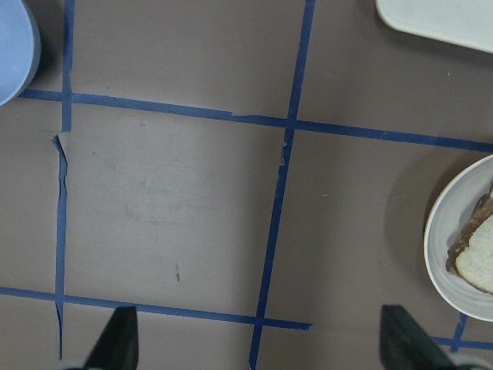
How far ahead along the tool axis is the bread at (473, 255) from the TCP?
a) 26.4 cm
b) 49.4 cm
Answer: a) 26.4 cm
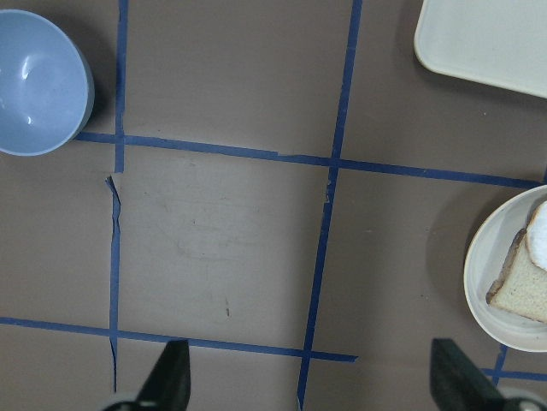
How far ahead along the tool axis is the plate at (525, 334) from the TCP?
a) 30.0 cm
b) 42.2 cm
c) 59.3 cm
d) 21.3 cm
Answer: a) 30.0 cm
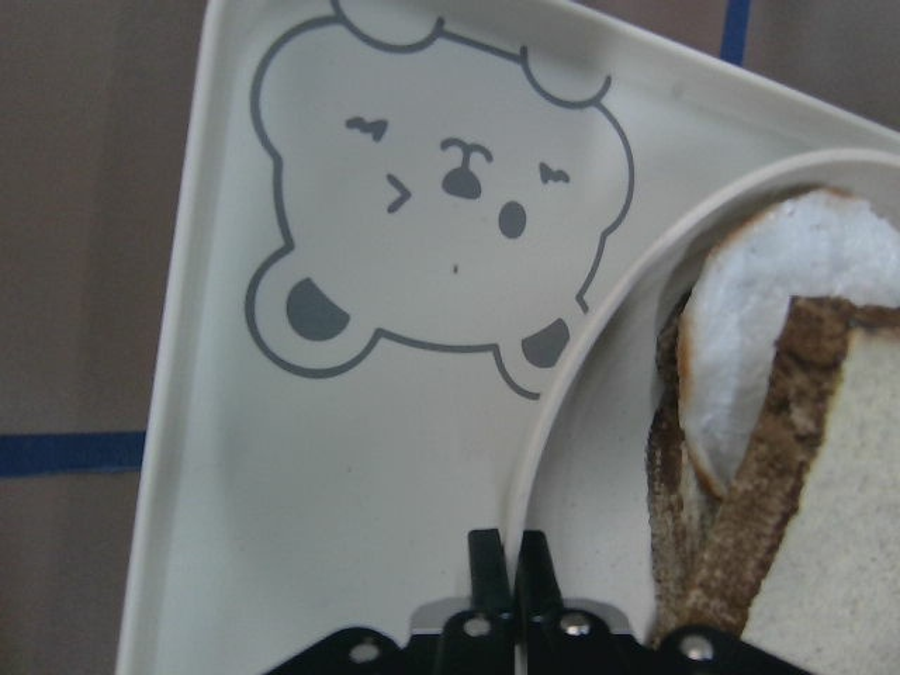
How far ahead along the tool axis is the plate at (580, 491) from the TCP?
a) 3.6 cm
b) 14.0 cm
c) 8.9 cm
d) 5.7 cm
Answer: a) 3.6 cm
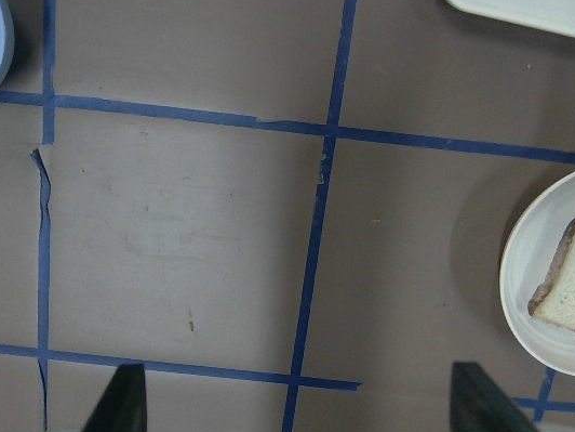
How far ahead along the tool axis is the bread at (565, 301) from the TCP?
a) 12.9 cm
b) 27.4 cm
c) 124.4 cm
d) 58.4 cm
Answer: b) 27.4 cm
